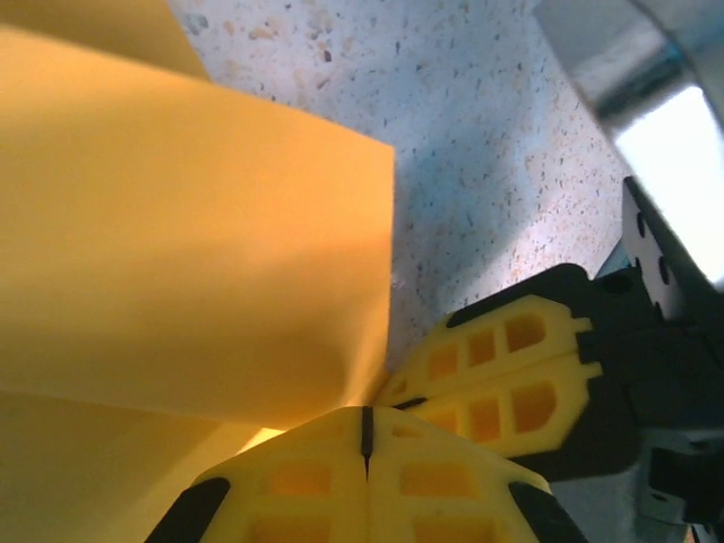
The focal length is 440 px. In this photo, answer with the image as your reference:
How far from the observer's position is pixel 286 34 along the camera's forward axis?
80 mm

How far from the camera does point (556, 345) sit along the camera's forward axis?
96 millimetres

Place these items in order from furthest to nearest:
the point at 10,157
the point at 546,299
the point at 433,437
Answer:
the point at 546,299, the point at 433,437, the point at 10,157

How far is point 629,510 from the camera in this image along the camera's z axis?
0.082 m

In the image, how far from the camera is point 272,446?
0.236 ft

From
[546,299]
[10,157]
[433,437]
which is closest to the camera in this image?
[10,157]

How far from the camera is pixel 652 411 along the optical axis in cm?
7.6

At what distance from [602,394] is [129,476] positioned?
0.088 metres

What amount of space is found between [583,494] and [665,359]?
0.096ft

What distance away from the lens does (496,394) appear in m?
0.098

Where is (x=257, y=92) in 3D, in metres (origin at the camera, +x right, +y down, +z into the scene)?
(-0.019, -0.032, 0.078)

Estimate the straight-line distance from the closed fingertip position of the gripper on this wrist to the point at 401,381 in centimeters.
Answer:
3.1

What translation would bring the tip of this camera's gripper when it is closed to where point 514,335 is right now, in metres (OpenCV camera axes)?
(0.036, -0.018, 0.016)

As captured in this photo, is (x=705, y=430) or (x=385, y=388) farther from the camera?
(x=385, y=388)

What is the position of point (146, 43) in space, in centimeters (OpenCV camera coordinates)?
(-3.1, -3.2, 6.2)

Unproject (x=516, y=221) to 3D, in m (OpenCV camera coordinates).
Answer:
(0.059, -0.019, 0.168)

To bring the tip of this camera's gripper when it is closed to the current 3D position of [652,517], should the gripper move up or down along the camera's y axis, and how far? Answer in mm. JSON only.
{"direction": "down", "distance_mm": 17}

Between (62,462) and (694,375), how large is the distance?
0.349 ft

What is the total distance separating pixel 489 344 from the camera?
4.41 inches

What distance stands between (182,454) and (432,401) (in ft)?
0.189

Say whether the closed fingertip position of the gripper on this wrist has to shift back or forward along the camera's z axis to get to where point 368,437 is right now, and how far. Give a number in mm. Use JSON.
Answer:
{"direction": "back", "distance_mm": 18}

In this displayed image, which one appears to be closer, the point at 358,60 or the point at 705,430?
the point at 705,430

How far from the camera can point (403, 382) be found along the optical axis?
12.2 centimetres

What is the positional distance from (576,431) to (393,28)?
0.092 metres

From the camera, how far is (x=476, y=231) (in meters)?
0.148

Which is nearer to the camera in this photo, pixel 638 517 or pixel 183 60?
pixel 183 60
